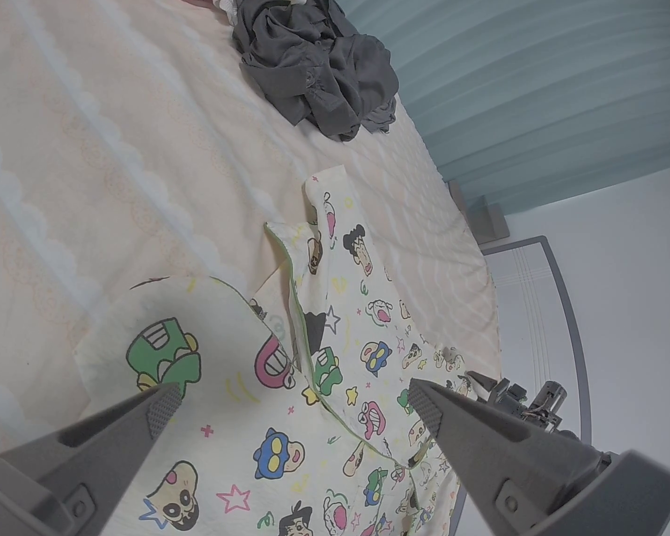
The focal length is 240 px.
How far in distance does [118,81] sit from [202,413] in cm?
24.7

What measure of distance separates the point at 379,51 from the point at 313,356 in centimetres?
50.0

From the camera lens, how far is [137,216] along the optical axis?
11.9 cm

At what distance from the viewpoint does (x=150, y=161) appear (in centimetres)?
12.9

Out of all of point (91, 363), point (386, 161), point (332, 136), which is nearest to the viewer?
point (91, 363)

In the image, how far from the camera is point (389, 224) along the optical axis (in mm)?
423

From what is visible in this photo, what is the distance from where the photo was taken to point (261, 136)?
21.9cm

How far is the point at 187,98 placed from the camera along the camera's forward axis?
0.154 m

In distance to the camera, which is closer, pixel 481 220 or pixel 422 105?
pixel 422 105

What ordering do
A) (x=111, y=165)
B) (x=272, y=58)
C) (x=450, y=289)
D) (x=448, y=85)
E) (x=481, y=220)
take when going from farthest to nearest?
(x=481, y=220) → (x=448, y=85) → (x=450, y=289) → (x=272, y=58) → (x=111, y=165)

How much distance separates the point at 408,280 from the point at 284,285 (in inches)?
11.36

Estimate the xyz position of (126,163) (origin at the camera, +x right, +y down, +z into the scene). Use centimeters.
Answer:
(-13.5, -7.1, 11.5)

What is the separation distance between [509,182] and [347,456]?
5.787ft

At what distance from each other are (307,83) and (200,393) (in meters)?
0.300

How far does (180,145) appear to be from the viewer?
0.148 m

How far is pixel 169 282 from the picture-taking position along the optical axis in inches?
4.76

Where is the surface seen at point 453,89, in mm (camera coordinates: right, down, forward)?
(655, -914, 1053)

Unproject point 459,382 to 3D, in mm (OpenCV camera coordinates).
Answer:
(267, 235, 463)

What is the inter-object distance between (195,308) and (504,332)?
4.044 ft

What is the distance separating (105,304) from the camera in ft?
0.315

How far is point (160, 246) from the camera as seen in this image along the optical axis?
12.9 cm

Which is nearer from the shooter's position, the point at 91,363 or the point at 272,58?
the point at 91,363

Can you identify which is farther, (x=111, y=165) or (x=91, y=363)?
(x=111, y=165)
